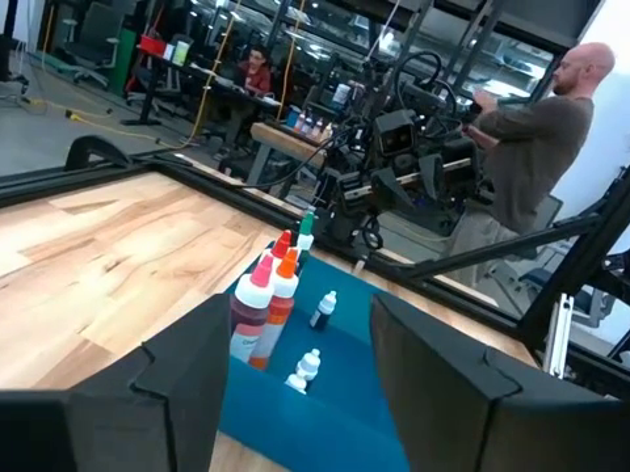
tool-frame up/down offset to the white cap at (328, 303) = Down by 18 cm.
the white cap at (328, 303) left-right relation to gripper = Right.
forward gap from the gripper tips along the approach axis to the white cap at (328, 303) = 33 cm.
